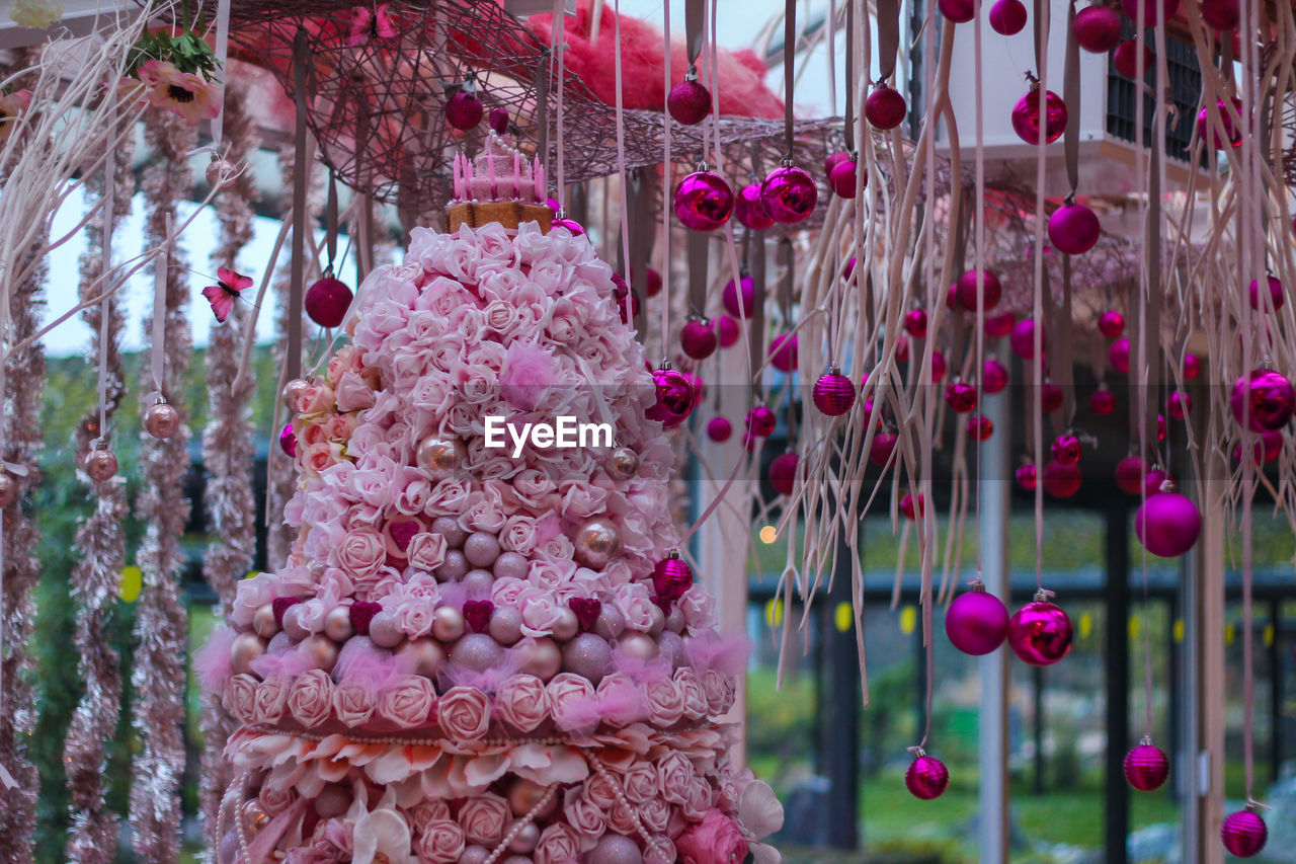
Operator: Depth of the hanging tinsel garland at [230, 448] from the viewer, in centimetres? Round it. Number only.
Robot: 312
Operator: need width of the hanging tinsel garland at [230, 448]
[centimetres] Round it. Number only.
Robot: 8
